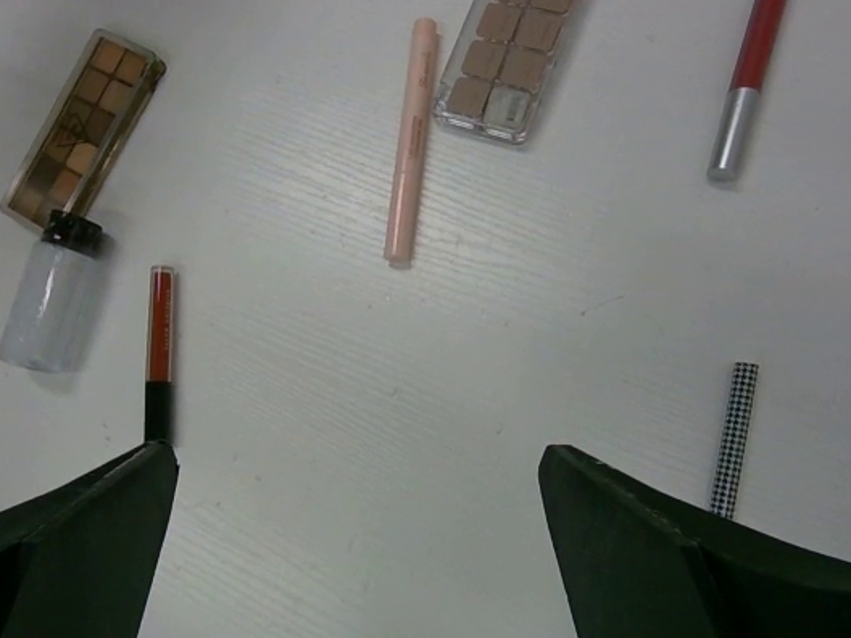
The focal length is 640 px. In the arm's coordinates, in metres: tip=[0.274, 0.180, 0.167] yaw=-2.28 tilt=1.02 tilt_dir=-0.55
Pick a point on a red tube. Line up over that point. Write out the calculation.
Red tube: at (758, 44)
Going straight down, the gripper lands at: (447, 457)
Gap right in the picture ≈ 0.148 m
Gap up in the picture ≈ 0.184 m
Picture right, in the arm's axes = (cos(yaw), sin(yaw)) = (cos(-2.28), sin(-2.28)) = (-0.651, -0.759)
Picture up, in the arm's axes = (-sin(yaw), cos(yaw)) = (0.759, -0.651)
Move = gap right * picture right + gap up * picture up = 0.148 * (-0.651, -0.759) + 0.184 * (0.759, -0.651) = (0.043, -0.232) m
Goal = tip + move = (0.274, 0.180) + (0.043, -0.232) = (0.317, -0.052) m
Distance to move = sqrt(0.043^2 + (-0.232)^2) = 0.236 m
Lined up to begin with (within 0.02 m)? 0.236 >= 0.02, so no
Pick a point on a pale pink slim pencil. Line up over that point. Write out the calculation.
Pale pink slim pencil: at (411, 153)
Going straight down, the gripper lands at: (447, 457)
Gap right in the picture ≈ -0.012 m
Gap up in the picture ≈ 0.154 m
Picture right, in the arm's axes = (cos(yaw), sin(yaw)) = (cos(-2.28), sin(-2.28)) = (-0.651, -0.759)
Picture up, in the arm's axes = (-sin(yaw), cos(yaw)) = (0.759, -0.651)
Move = gap right * picture right + gap up * picture up = -0.012 * (-0.651, -0.759) + 0.154 * (0.759, -0.651) = (0.125, -0.091) m
Goal = tip + move = (0.274, 0.180) + (0.125, -0.091) = (0.399, 0.089) m
Distance to move = sqrt(0.125^2 + (-0.091)^2) = 0.155 m
Lined up to begin with (within 0.02 m)? 0.155 >= 0.02, so no
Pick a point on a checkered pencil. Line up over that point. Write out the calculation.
Checkered pencil: at (743, 374)
Going straight down, the gripper lands at: (447, 457)
Gap right in the picture ≈ 0.131 m
Gap up in the picture ≈ 0.035 m
Picture right, in the arm's axes = (cos(yaw), sin(yaw)) = (cos(-2.28), sin(-2.28)) = (-0.651, -0.759)
Picture up, in the arm's axes = (-sin(yaw), cos(yaw)) = (0.759, -0.651)
Move = gap right * picture right + gap up * picture up = 0.131 * (-0.651, -0.759) + 0.035 * (0.759, -0.651) = (-0.059, -0.122) m
Goal = tip + move = (0.274, 0.180) + (-0.059, -0.122) = (0.215, 0.058) m
Distance to move = sqrt((-0.059)^2 + (-0.122)^2) = 0.136 m
Lined up to begin with (within 0.02 m)? 0.136 >= 0.02, so no
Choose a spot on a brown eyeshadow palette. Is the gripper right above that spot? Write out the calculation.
Brown eyeshadow palette: at (118, 73)
Going straight down, the gripper lands at: (447, 457)
Gap right in the picture ≈ -0.192 m
Gap up in the picture ≈ 0.233 m
Picture right, in the arm's axes = (cos(yaw), sin(yaw)) = (cos(-2.28), sin(-2.28)) = (-0.651, -0.759)
Picture up, in the arm's axes = (-sin(yaw), cos(yaw)) = (0.759, -0.651)
Move = gap right * picture right + gap up * picture up = -0.192 * (-0.651, -0.759) + 0.233 * (0.759, -0.651) = (0.302, -0.006) m
Goal = tip + move = (0.274, 0.180) + (0.302, -0.006) = (0.576, 0.174) m
Distance to move = sqrt(0.302^2 + (-0.006)^2) = 0.302 m
Lined up (within 0.02 m)? 0.302 >= 0.02, so no
